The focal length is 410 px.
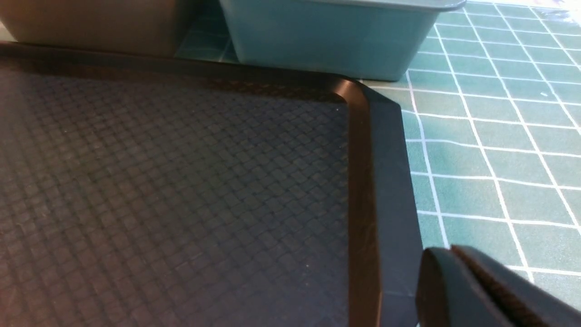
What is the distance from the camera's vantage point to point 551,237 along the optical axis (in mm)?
282

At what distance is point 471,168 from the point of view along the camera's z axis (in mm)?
327

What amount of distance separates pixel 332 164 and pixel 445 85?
0.175 meters

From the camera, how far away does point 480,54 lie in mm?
464

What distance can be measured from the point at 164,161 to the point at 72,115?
10.1 cm

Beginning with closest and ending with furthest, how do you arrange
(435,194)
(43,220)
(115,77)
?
(43,220) < (435,194) < (115,77)

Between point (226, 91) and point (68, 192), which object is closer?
point (68, 192)

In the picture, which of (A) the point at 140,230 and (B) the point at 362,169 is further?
(B) the point at 362,169

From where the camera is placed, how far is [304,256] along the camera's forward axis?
25.5 cm

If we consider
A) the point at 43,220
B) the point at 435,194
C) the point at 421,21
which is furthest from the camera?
the point at 421,21

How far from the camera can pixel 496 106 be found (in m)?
0.390

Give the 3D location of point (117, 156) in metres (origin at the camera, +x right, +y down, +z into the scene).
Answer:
(-0.135, -0.011, 0.309)

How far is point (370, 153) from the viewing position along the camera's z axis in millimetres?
288

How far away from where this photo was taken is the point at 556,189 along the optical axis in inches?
12.42

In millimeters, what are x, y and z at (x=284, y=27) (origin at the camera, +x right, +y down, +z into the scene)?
(-13, -128, 368)

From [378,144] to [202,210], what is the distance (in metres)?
0.131

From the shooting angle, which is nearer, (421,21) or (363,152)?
(363,152)

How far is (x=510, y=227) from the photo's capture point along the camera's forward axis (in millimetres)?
286

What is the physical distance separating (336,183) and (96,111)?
210 mm

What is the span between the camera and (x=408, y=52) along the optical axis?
37.7 cm

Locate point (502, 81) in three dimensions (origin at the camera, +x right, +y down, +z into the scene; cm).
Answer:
(20.8, -9.1, 42.4)

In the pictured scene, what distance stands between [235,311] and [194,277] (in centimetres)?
3.3

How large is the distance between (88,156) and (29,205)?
0.053 metres
